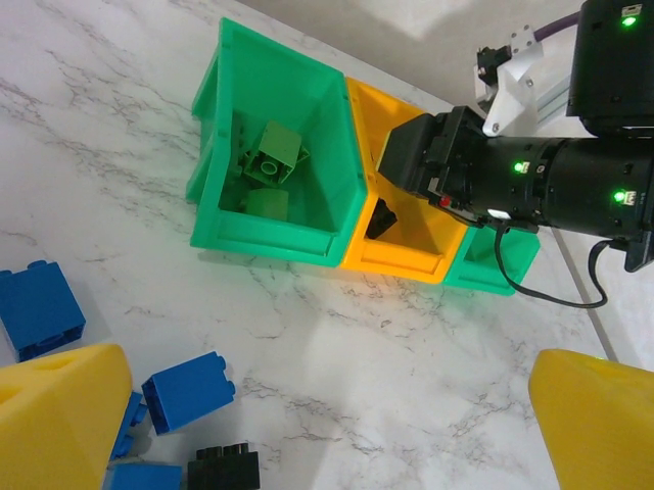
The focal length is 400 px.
What's the spatial distance between the legos seen at column 189, row 390 and the desk seen at column 92, row 153? I need it in inches. No need to be exact.
Answer: 7
Check whether the distance from the camera to the desk seen at column 92, row 153 exceeds 20 inches.
Answer: No
Which of the containers seen at column 268, row 241 and the legos seen at column 189, row 390 is the camera farther from?
Answer: containers
What depth would a depth sensor at the camera report for the surface at column 342, row 146? I need it in inches. No need to be exact.
Answer: 13
Is the surface at column 128, row 167 or the surface at column 541, row 302 the nearer one?
Answer: surface at column 128, row 167
